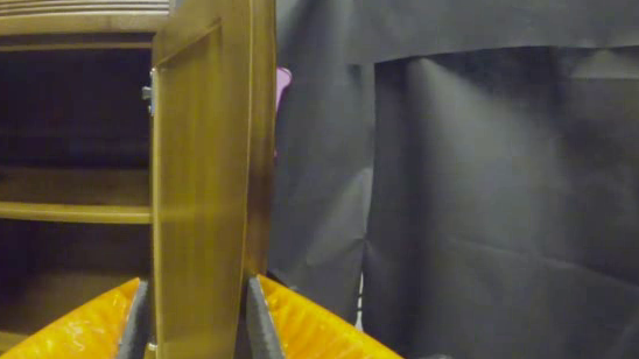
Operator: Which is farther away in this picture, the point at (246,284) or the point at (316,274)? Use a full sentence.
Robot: Between the point at (246,284) and the point at (316,274), the object deeper in the scene is the point at (316,274).
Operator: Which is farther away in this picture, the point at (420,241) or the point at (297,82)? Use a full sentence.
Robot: Between the point at (420,241) and the point at (297,82), the object deeper in the scene is the point at (297,82).
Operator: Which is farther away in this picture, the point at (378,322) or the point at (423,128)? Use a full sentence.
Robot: Between the point at (378,322) and the point at (423,128), the object deeper in the scene is the point at (378,322).
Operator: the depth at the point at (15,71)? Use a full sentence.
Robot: Along the camera's viewing axis, the point at (15,71) is 0.529 metres out.
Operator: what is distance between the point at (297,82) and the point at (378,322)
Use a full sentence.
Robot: The distance from the point at (297,82) to the point at (378,322) is 0.829 metres.
